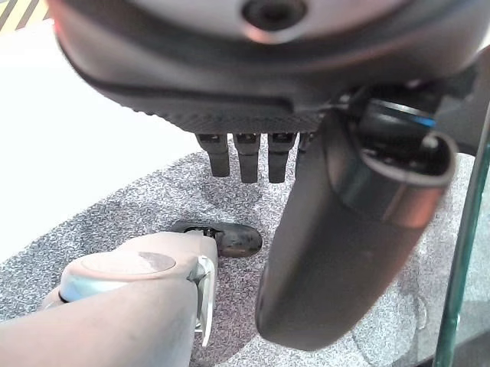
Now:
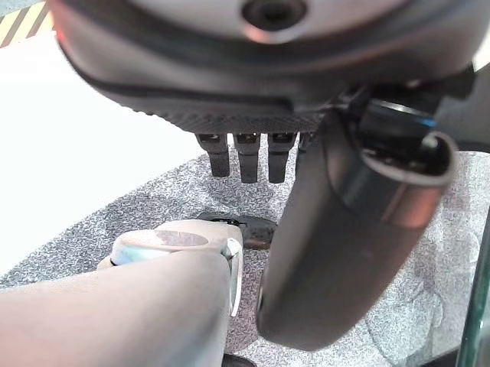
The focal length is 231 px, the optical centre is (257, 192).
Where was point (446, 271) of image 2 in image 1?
[430, 273]
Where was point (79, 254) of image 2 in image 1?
[46, 269]
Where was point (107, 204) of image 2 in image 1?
[75, 214]
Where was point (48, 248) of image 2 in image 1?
[13, 262]
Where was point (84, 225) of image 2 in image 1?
[51, 237]
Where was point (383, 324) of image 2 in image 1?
[367, 330]
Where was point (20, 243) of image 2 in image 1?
out of view
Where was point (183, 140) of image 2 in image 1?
[156, 145]
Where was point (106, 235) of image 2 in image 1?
[74, 247]
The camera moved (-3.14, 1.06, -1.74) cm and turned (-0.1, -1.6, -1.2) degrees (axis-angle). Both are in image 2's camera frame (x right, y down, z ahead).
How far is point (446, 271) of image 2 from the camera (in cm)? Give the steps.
Match in image 1: (430, 273)
Lens distortion: small
Without the rotation = (430, 273) rotated by (0.1, 1.6, 1.2) degrees = (438, 278)
Shift in x = 438 − 446 = -8 px, too small to triangulate
Depth by eye ≈ 54.2 cm
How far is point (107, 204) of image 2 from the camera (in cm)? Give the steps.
Match in image 1: (75, 214)
Lens distortion: small
Without the rotation = (75, 214) rotated by (0.1, 1.6, 1.2) degrees = (85, 209)
Shift in x = 85 − 107 = -22 px
Pixels from centre = 85 − 257 = -172 px
Depth = (focal length × move right − pixels from centre × move ahead) ÷ shift = (231 × (-3.14) − (-172) × (-1.74)) ÷ (-22) = (-725.34 − 299.28) ÷ (-22) = -1024.62 ÷ (-22) = 46.6 cm
